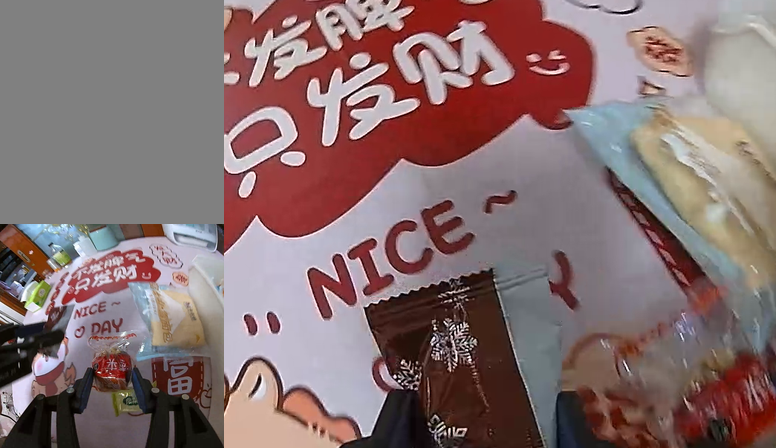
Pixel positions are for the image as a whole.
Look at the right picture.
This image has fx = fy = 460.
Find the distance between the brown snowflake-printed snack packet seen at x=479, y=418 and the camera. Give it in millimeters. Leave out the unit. 110
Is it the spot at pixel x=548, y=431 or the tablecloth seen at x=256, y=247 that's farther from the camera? tablecloth seen at x=256, y=247
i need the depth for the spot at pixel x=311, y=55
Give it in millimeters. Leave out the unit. 316
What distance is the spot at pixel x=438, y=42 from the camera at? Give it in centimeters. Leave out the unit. 31.8
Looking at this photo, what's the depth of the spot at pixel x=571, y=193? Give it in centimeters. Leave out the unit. 26.0
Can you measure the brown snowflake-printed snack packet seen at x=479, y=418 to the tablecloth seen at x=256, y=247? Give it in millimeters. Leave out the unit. 195
